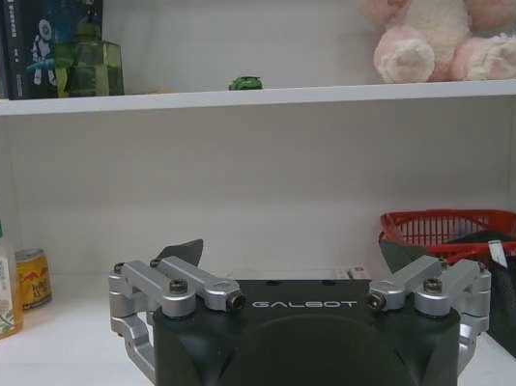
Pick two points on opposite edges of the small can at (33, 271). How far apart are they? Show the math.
Physical size: about 9.8 cm
Edge pixels: (30, 249), (38, 306)
Size in the image = sqrt((38 - 30)^2 + (306 - 249)^2) = 58 px
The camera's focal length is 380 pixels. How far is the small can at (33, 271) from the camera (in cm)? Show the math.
Depth = focal length * physical size / size in the image = 380 * 9.8 / 58 = 64.2 cm
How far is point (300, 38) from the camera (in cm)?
69.1
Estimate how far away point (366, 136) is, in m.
0.712
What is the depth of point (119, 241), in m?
0.764
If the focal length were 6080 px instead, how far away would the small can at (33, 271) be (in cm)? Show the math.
Depth = focal length * physical size / size in the image = 6080 * 9.8 / 58 = 1027.3 cm
